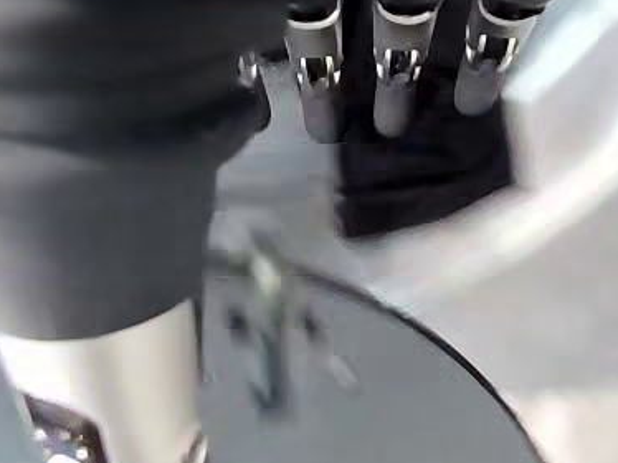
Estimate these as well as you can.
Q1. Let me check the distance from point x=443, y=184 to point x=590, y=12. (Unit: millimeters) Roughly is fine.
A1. Around 101 mm, point to point.

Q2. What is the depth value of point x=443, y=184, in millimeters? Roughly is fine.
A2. Looks like 192 mm.

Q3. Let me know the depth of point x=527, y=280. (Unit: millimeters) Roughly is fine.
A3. It's roughly 281 mm from the lens.

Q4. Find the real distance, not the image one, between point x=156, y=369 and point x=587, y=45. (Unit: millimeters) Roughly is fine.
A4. Estimated: 225 mm.

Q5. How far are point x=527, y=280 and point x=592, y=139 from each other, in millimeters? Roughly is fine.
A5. Roughly 82 mm.

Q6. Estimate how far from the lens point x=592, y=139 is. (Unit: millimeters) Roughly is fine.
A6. Close to 242 mm.

